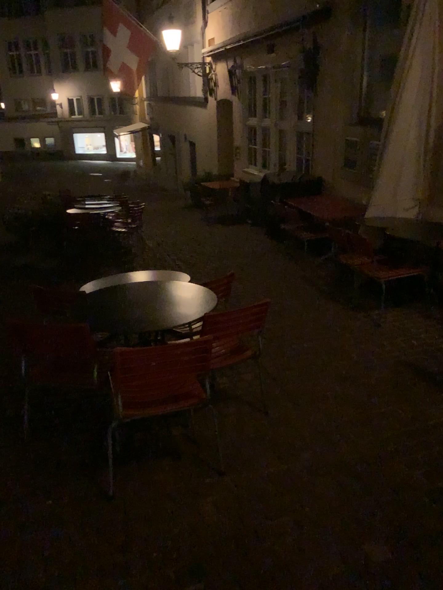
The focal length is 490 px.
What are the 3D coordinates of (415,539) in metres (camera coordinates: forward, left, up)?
(1.97, -0.78, -1.01)

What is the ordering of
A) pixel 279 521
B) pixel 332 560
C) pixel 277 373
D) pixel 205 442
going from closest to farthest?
pixel 332 560, pixel 279 521, pixel 205 442, pixel 277 373

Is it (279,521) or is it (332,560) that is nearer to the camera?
(332,560)

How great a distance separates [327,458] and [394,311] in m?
2.24

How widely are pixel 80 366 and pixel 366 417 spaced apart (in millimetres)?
1626

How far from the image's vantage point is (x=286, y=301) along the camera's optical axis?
484 cm

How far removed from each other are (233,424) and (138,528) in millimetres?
904

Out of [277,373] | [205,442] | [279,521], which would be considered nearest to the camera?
[279,521]

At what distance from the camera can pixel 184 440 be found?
2658mm

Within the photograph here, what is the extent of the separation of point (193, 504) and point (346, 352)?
6.26ft

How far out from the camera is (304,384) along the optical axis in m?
3.25

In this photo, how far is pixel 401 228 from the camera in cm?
456

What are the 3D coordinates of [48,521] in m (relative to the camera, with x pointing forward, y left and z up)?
(2.10, 0.74, -1.00)

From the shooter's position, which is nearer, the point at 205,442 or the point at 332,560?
the point at 332,560

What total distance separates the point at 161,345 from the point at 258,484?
0.84 m

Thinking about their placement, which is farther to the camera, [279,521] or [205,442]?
[205,442]

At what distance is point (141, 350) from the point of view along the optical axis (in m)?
2.02

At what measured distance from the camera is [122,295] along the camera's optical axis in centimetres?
276

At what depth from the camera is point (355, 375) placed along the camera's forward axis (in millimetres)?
3330

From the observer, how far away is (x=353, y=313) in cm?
443

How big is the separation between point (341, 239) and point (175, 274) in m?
2.01

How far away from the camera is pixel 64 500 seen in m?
2.22

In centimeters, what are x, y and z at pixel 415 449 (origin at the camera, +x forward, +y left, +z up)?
(249, -99, -82)
